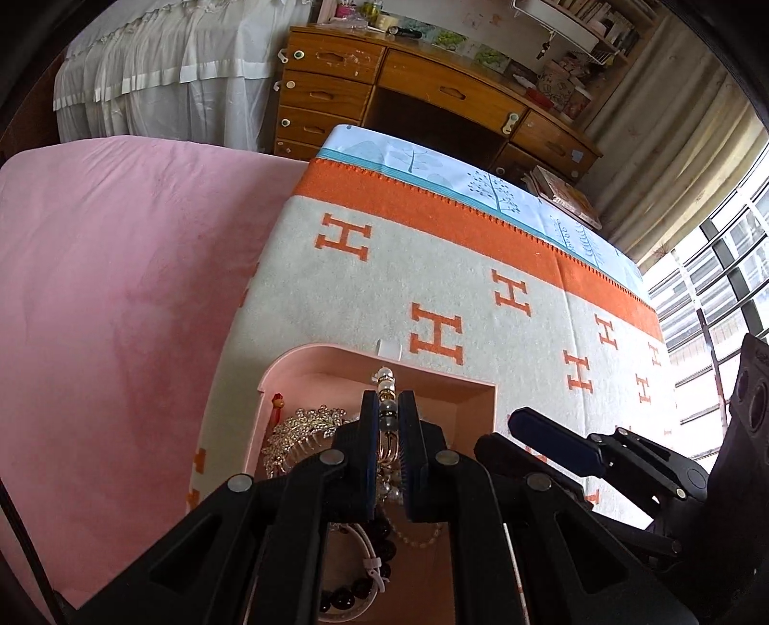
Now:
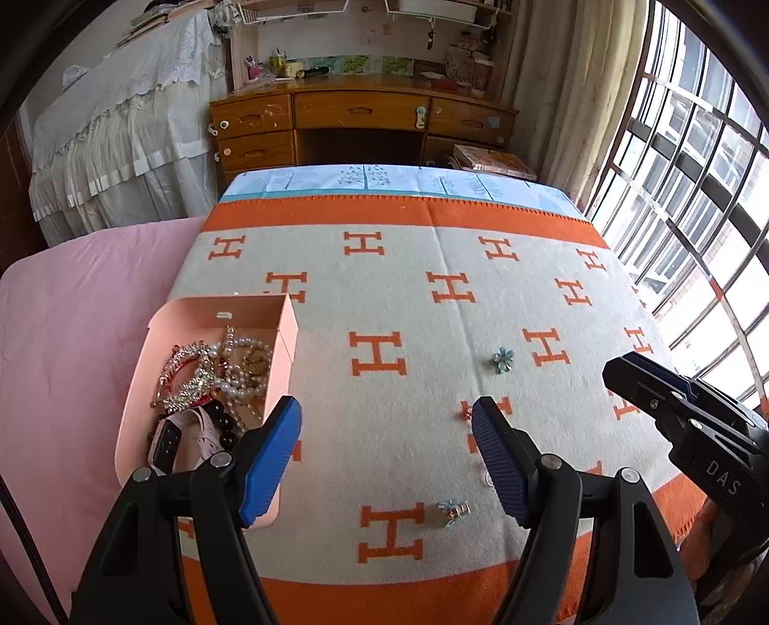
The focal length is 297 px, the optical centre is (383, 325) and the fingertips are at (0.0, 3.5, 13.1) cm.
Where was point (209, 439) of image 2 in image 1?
[380, 573]
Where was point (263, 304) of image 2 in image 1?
[452, 384]
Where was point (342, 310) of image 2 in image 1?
[501, 383]
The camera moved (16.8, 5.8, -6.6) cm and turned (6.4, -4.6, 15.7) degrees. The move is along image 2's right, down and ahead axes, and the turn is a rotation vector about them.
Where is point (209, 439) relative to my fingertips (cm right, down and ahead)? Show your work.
Same point in image 1: (380, 573)
Lens distortion: too large to triangulate
Depth ≈ 17.3 cm
Right of the camera ≈ -12.3 cm
Down from the camera ≈ 8.0 cm
Offset = (right, down, depth) − fingertips = (-12.3, 8.0, 17.3) − (0.0, 3.5, 13.1) = (-12.3, 4.5, 4.2) cm
Between the fingers? no
